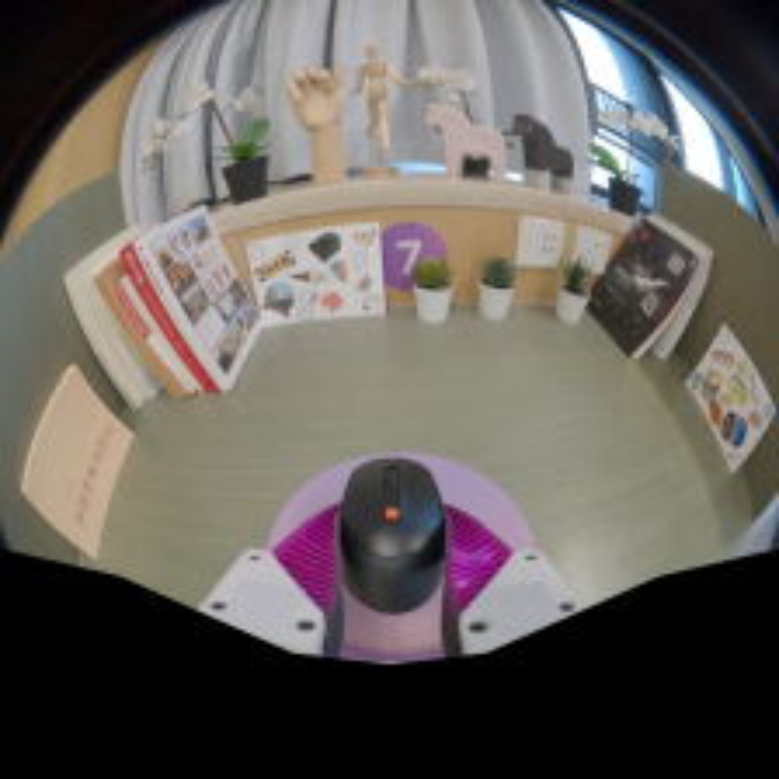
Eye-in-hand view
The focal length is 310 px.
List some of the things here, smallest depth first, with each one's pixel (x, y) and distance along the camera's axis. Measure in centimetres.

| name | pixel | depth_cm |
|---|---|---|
| purple round mat | [488, 526] | 23.6 |
| book | [182, 269] | 29.6 |
| white potted orchid | [248, 172] | 36.2 |
| white wall socket | [589, 245] | 41.6 |
| white wall socket | [540, 241] | 41.9 |
| small potted succulent | [432, 279] | 43.0 |
| small potted succulent | [499, 276] | 43.1 |
| small potted succulent | [572, 300] | 43.4 |

